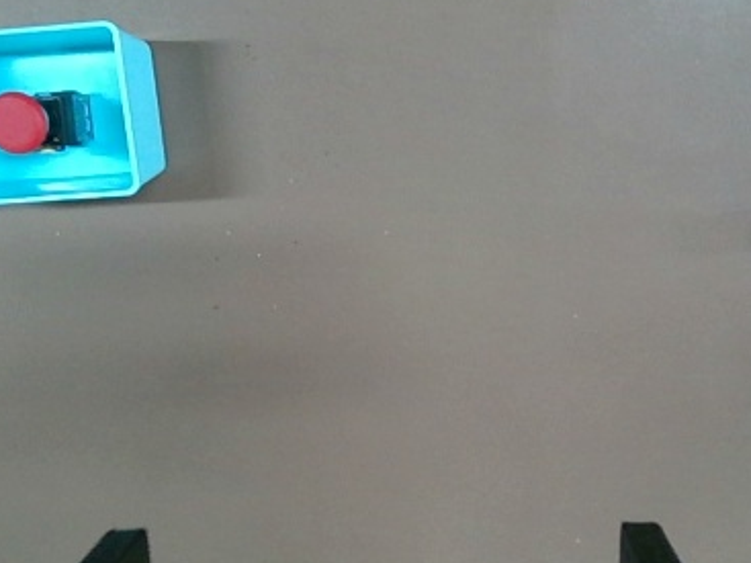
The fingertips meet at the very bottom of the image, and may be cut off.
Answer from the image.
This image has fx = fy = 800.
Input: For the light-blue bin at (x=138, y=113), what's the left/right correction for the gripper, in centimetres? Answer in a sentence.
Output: The arm's lateral step to align the jaws with the light-blue bin is 18.6 centimetres left.
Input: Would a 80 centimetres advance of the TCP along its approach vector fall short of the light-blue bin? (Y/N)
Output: N
